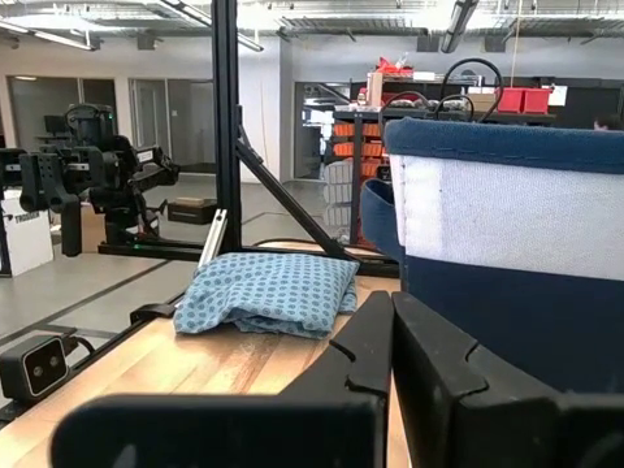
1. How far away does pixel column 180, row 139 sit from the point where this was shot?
About 499.1 cm
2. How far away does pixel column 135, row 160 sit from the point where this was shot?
About 83.6 cm
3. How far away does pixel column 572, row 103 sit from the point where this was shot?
About 341.5 cm
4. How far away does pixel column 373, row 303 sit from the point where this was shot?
About 9.4 cm
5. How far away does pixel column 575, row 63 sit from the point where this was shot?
About 381.7 cm
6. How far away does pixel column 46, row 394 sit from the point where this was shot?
About 42.0 cm
